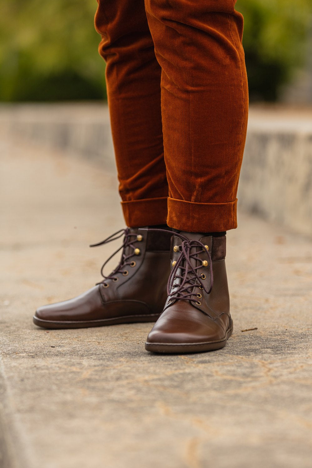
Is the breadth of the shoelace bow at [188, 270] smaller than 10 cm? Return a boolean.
true

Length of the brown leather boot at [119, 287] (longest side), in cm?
27

